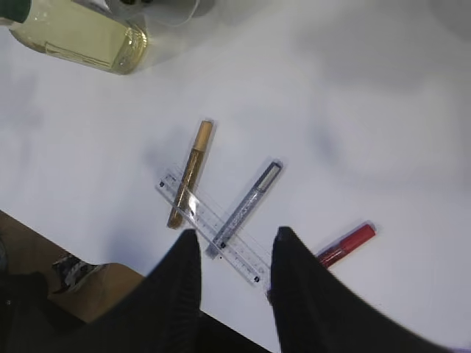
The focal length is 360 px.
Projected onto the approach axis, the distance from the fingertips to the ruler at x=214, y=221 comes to 24.4 cm.
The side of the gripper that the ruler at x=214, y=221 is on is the left.
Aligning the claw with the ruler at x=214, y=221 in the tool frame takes 1.8 cm left and 15.6 cm down.
